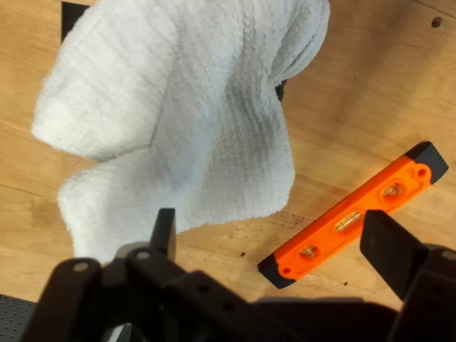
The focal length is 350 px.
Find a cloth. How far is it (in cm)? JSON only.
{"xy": [203, 118], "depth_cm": 17.4}
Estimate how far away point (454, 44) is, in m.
0.33
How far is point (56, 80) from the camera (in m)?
0.19
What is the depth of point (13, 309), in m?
1.04
